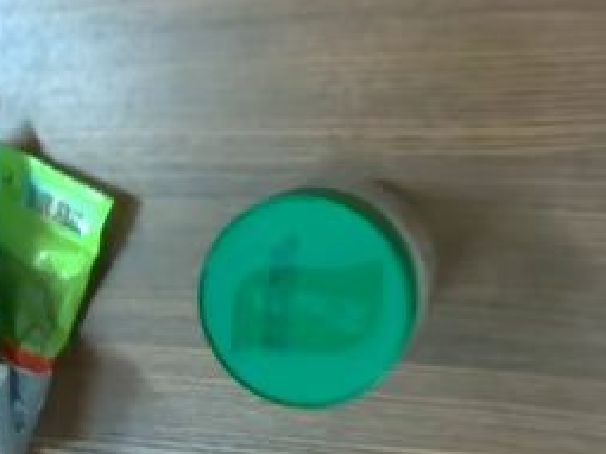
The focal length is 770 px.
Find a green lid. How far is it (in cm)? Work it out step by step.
Position in the image: (310, 274)
Edge pixels: (200, 298), (419, 298)
Apparent size = 419 − 200 = 219 px
Actual size ≈ 6.5 cm
Distance from the camera = focal length × actual size / apparent size = 770 × 6.5 / 219 = 22.9 cm
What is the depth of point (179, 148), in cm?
32.2
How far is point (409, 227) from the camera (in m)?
0.302
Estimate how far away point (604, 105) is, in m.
0.279
